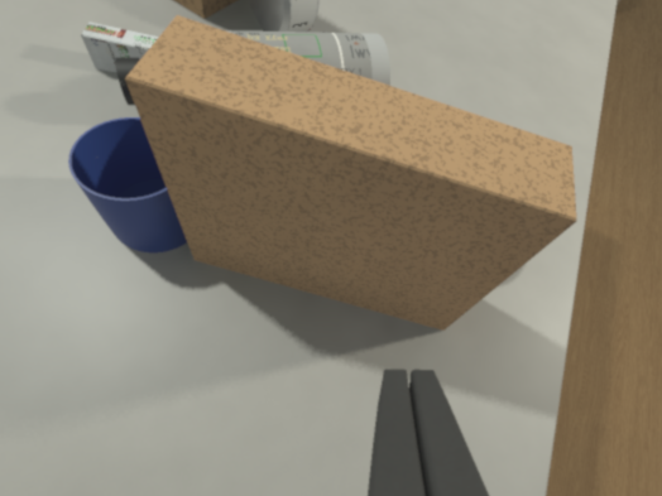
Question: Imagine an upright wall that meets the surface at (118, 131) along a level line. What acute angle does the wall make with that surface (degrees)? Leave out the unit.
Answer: 0

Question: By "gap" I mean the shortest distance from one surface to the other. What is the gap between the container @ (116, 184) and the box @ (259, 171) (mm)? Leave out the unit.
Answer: 6

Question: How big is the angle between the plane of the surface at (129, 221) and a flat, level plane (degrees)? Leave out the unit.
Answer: 89

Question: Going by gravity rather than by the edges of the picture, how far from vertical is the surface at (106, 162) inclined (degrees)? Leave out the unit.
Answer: 0

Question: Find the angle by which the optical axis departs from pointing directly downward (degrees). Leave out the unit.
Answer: 31

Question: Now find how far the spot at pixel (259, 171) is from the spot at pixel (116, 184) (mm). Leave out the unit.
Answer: 149

